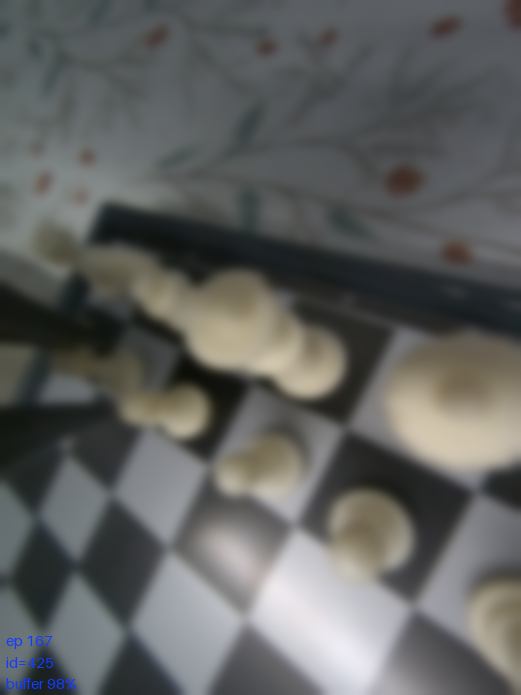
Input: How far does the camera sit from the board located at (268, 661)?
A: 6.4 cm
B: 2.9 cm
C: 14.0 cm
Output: A: 6.4 cm
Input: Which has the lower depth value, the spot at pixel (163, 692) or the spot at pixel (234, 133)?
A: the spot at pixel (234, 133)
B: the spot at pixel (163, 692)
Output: B: the spot at pixel (163, 692)
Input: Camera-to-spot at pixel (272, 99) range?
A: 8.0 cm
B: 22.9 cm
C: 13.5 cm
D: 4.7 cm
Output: C: 13.5 cm
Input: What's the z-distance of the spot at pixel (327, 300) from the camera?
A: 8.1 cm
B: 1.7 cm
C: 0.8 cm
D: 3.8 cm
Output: A: 8.1 cm
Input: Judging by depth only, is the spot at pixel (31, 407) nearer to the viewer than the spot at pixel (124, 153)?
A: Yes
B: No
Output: A: Yes
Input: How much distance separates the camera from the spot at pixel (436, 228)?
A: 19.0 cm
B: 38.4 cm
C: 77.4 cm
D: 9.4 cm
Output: D: 9.4 cm
